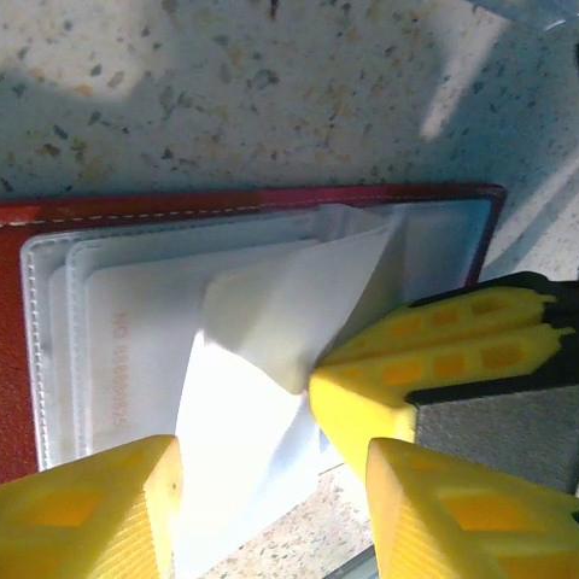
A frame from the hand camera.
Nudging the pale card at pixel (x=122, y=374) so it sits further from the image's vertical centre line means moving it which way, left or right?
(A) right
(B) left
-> B
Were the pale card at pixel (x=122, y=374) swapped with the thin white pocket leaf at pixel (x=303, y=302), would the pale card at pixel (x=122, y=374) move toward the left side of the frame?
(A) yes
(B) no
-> B
